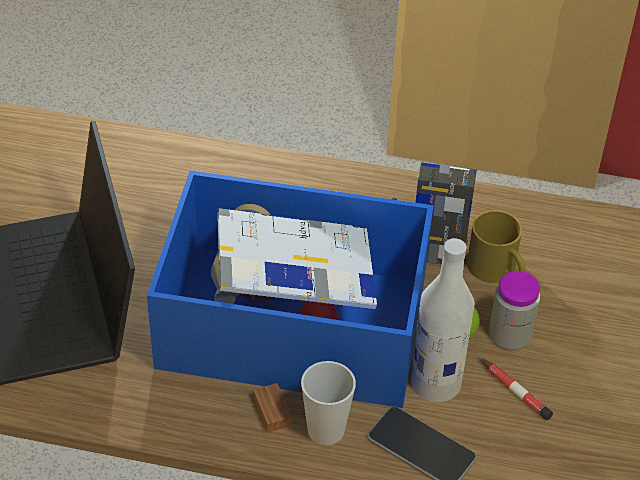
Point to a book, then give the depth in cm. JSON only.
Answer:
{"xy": [295, 259], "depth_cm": 208.9}

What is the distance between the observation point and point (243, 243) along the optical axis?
6.840 feet

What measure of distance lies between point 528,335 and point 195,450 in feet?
1.762

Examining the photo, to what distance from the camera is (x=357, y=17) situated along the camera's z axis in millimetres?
4216

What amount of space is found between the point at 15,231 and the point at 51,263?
97 mm

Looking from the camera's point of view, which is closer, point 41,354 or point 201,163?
point 41,354

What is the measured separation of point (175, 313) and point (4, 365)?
29.1 centimetres

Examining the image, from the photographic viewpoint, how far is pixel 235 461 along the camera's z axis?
6.659 ft

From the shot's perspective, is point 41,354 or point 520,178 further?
point 520,178

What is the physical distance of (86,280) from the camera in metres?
2.239

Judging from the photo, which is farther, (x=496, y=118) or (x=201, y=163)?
(x=496, y=118)

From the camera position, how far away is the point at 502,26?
134.79 inches

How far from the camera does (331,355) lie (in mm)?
2040

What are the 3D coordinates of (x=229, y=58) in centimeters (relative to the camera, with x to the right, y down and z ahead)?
(-26.0, -52.2, 407.2)

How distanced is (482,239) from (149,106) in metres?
1.815

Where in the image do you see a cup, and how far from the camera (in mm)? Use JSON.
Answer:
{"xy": [327, 390], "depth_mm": 2049}

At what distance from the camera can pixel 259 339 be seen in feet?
6.701

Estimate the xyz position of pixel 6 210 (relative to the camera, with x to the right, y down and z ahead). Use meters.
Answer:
(-0.522, -0.049, 2.356)

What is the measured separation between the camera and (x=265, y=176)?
7.963 ft
